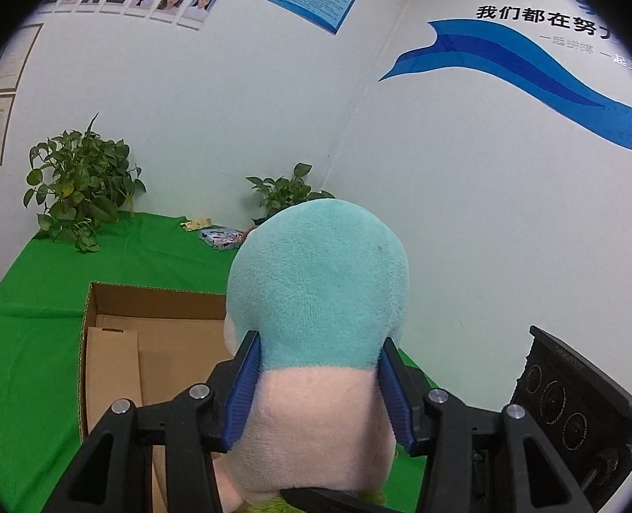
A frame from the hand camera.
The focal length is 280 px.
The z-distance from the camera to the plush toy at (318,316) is 0.108 m.
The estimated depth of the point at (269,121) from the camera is 1.161 m.
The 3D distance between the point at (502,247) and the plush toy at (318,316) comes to 0.746 m.
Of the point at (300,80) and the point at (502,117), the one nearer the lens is the point at (502,117).
